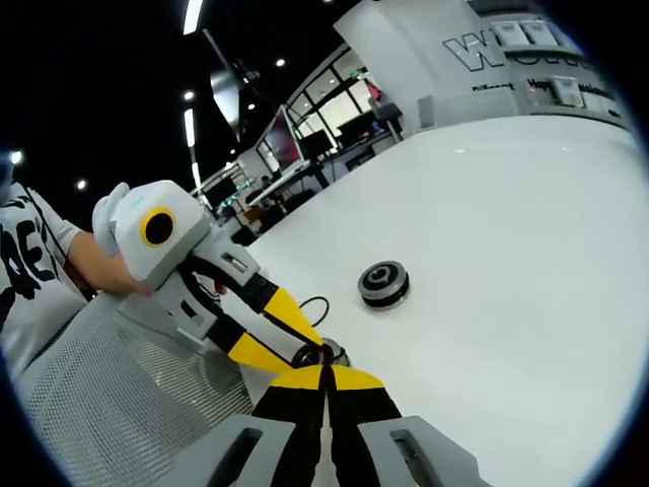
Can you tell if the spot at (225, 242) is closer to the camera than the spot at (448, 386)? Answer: No.
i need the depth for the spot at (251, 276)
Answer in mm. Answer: 149
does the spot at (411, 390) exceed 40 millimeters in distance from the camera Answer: Yes.
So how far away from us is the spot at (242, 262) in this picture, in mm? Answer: 153
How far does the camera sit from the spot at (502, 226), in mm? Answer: 155
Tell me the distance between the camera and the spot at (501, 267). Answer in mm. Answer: 126
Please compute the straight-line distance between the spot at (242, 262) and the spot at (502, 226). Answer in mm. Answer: 236
